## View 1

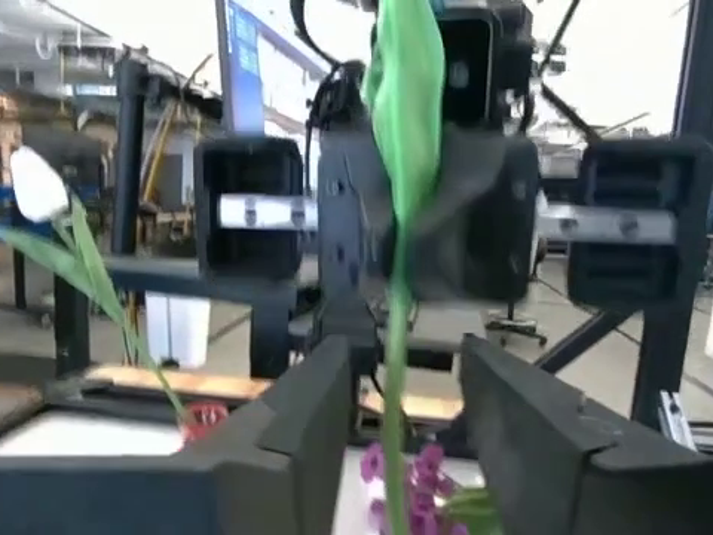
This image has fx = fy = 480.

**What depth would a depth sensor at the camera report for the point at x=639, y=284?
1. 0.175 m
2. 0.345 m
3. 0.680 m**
1

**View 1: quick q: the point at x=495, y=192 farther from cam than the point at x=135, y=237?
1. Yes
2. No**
2

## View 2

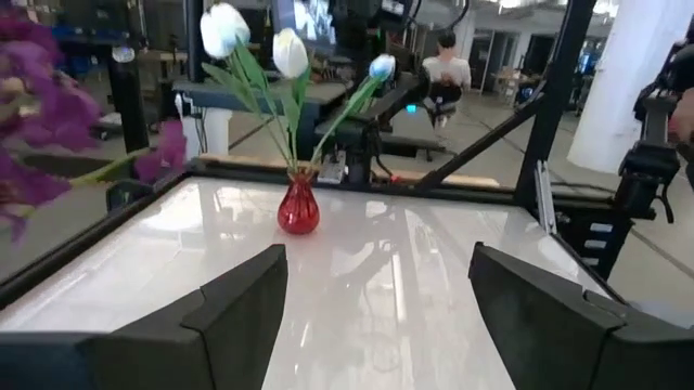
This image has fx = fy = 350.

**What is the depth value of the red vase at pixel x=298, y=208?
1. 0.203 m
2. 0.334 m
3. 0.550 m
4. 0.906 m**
3

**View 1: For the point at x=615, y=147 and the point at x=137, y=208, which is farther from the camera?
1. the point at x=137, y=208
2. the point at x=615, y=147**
1

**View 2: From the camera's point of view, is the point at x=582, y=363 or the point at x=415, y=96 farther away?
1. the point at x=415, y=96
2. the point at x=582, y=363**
1

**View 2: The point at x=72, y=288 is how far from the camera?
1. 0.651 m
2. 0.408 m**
2

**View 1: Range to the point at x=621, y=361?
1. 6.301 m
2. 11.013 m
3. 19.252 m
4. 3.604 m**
4

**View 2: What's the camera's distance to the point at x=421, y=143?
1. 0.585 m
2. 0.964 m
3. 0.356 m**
2

